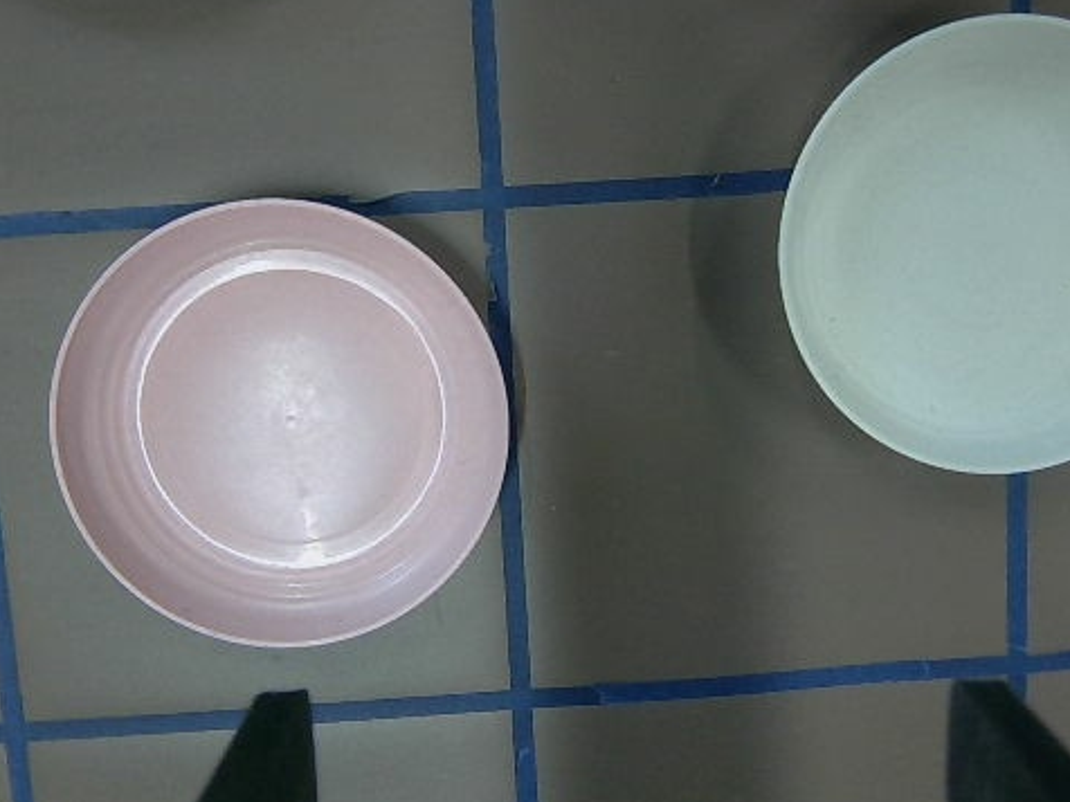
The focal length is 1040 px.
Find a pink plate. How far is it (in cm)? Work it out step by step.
Pixel: (279, 421)
Endpoints: (49, 404), (506, 442)
Apparent size = sqrt((506 - 49)^2 + (442 - 404)^2) = 459 px
Actual size: about 20.6 cm
Depth = focal length * actual size / apparent size = 1040 * 20.6 / 459 = 46.7 cm
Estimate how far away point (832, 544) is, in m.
0.503
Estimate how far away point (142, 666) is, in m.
0.502
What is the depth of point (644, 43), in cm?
47.2
